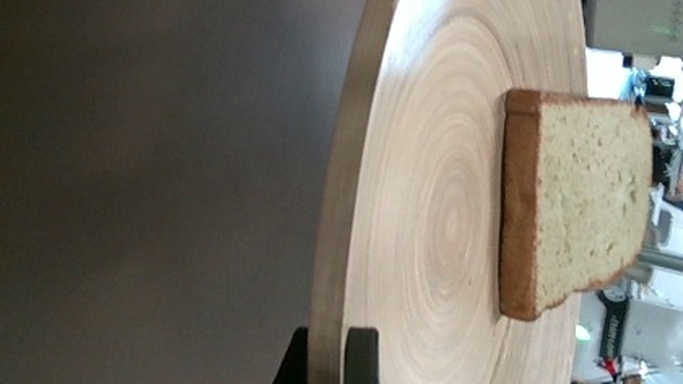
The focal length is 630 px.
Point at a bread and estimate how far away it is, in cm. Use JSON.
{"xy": [576, 152], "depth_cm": 32.2}
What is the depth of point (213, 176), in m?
0.30
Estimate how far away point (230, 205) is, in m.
0.31
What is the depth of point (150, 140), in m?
0.26
